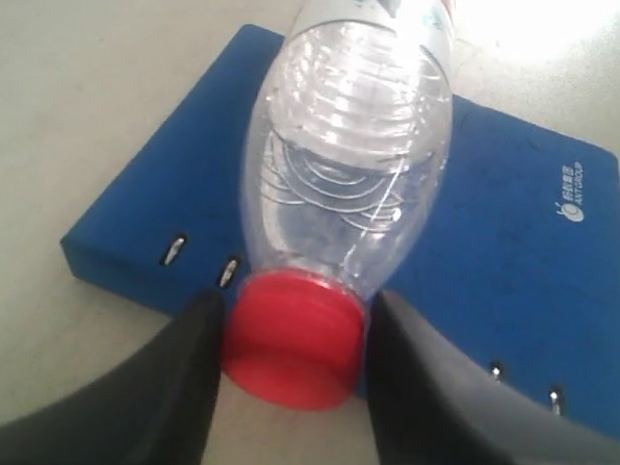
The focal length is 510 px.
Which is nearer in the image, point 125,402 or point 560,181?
point 125,402

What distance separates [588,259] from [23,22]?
0.865 ft

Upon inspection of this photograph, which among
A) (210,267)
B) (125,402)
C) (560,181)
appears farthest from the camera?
(560,181)

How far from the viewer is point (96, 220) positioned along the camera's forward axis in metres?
0.160

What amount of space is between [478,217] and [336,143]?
8.1 centimetres

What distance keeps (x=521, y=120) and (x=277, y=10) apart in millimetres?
138

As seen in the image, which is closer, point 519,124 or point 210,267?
point 210,267

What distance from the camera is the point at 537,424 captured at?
6.9 centimetres

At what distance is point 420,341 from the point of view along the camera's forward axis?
95 millimetres

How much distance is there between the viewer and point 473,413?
0.071 metres

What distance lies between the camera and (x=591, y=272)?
193 mm

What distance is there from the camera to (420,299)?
0.170 metres

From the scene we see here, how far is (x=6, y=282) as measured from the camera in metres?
0.169

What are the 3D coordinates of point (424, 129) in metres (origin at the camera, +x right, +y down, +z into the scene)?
(0.034, -0.031, 0.153)

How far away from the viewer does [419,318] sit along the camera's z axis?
0.104m

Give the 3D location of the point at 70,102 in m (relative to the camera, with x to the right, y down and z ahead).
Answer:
(-0.101, -0.055, 0.214)

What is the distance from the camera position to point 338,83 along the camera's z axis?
15.0cm

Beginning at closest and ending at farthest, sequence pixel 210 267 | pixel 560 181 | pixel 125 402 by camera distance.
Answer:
pixel 125 402
pixel 210 267
pixel 560 181

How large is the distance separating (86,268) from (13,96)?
0.098 metres

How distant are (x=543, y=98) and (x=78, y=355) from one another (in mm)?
252

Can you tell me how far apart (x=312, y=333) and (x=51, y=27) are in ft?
0.697

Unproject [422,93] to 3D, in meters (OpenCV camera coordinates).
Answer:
(0.035, -0.043, 0.157)
